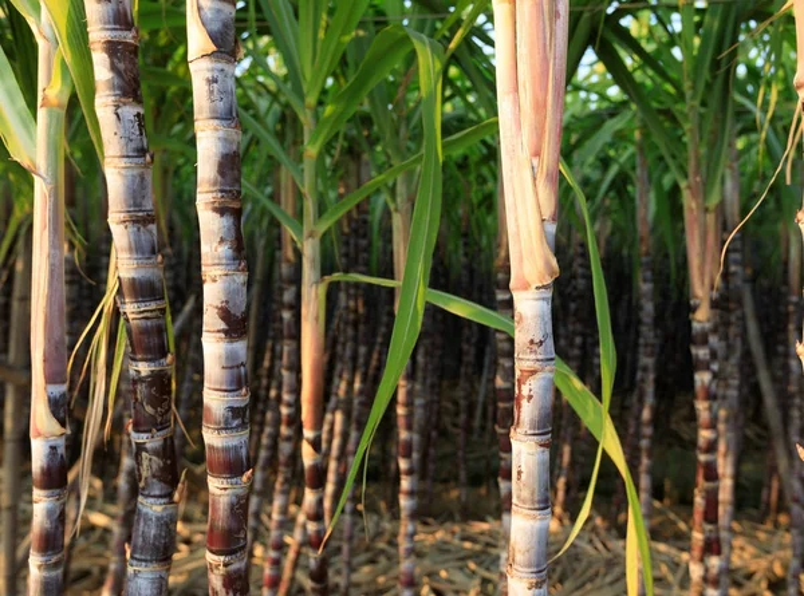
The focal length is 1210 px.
Operator: Estimate how far from the lens the green leaf at [414, 249] is. Report lengths in metres.
Robot: 1.61 m
